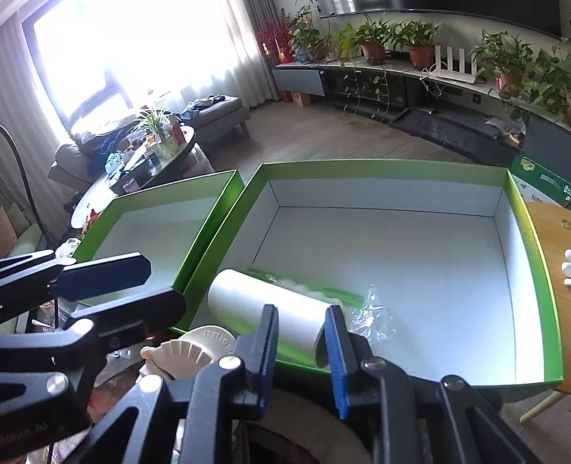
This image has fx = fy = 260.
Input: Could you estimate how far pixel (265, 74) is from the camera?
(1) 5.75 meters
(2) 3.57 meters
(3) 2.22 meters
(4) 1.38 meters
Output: 3
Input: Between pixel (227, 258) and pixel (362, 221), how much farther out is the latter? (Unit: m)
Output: 0.04 meters
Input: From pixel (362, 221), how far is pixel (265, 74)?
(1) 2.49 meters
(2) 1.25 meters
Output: 1
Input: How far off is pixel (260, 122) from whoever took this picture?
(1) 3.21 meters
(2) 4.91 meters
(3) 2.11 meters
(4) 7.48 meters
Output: 3
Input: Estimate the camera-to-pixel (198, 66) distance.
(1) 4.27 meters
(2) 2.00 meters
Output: 2
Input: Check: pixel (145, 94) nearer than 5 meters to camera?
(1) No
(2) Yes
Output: 2
